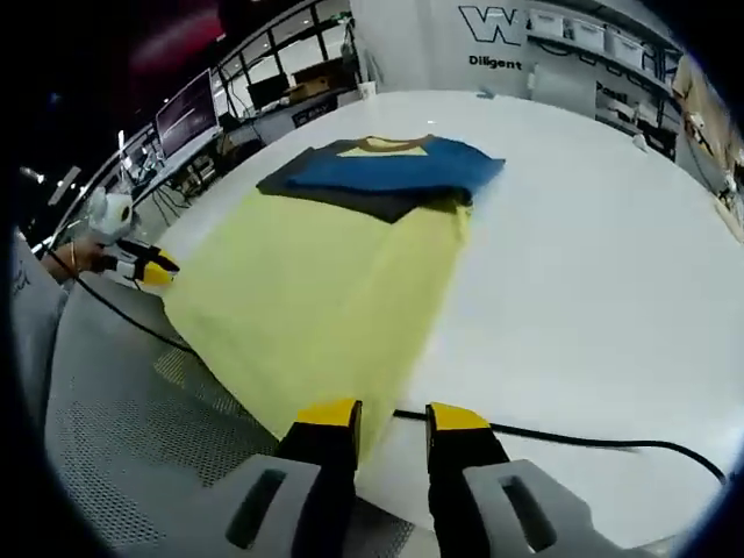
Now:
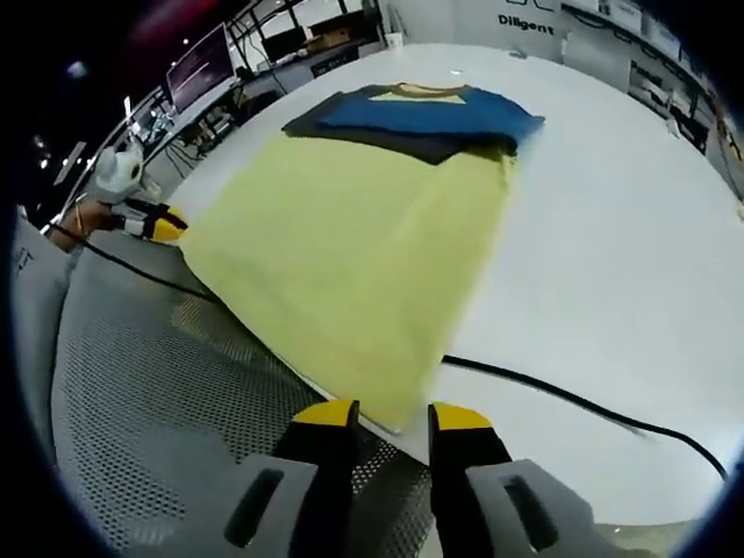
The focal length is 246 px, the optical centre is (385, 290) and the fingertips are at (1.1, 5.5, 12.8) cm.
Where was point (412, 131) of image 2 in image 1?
[372, 189]
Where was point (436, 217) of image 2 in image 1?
[390, 276]
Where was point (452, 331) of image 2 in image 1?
[404, 387]
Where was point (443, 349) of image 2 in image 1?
[393, 404]
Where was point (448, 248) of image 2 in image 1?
[400, 306]
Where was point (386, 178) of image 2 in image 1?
[345, 239]
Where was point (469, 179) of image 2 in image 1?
[424, 234]
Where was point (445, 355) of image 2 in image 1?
[396, 409]
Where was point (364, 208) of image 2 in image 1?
[324, 270]
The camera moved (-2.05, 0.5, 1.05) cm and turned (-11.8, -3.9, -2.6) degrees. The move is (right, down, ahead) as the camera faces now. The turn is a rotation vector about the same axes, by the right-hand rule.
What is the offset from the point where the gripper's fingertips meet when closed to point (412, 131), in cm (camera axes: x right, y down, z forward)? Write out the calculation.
Same point in image 1: (372, 189)
Lens distortion: too large to triangulate
Depth by eye ≈ 23.6 cm
Right of the camera ≈ 3.0 cm
Down from the camera ≈ -18.0 cm
From the fingertips = (right, down, depth) - fingertips = (3.0, -18.0, 23.6) - (1.1, 5.5, 12.8) = (1.9, -23.5, 10.8) cm
Would closing now pinch that exact spot? no
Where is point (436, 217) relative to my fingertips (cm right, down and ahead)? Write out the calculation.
Same point in image 1: (390, 276)
Lens distortion: too large to triangulate
Depth by eye ≈ 18.1 cm
Right of the camera ≈ 3.9 cm
Down from the camera ≈ -5.6 cm
From the fingertips = (right, down, depth) - fingertips = (3.9, -5.6, 18.1) - (1.1, 5.5, 12.8) = (2.8, -11.1, 5.3) cm
Would closing now pinch that exact spot? no
